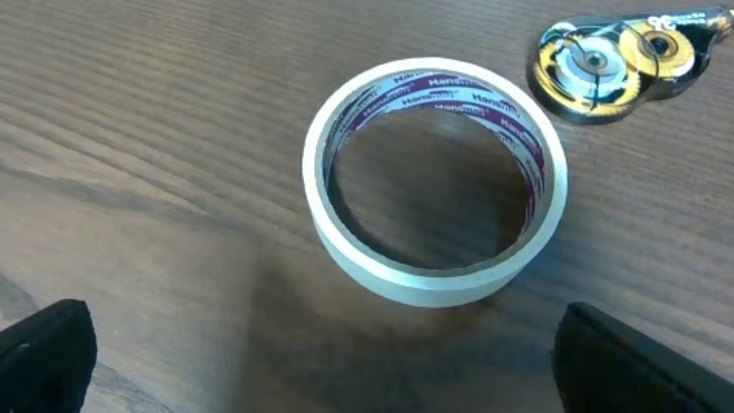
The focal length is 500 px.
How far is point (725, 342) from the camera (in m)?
0.160
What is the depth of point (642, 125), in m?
0.200
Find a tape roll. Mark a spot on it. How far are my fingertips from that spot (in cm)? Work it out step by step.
Where the fingertips would meet: at (314, 329), depth ≈ 9.5 cm
Tape roll: at (444, 83), depth ≈ 19.7 cm
Ahead = object depth − fingertip depth = 19.7 − 9.5 = 10.2 cm
Right of the fingertips ≈ 5.0 cm
Down from the fingertips ≈ -6.1 cm
Total distance = √(ahead² + right² + down²) = √(10.2² + 5.0² + (-6.1)²) = 12.9 cm
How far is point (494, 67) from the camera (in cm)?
21.9
